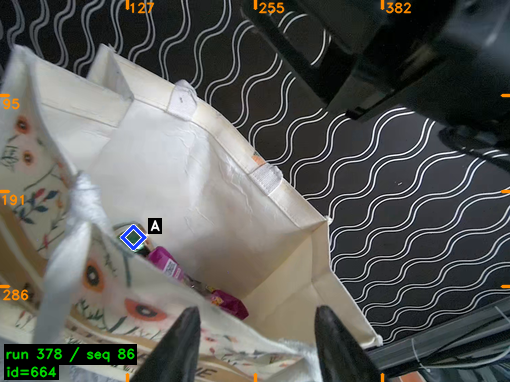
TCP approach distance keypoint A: 22.1 centimetres
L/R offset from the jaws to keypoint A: Left by 18.9 centimetres
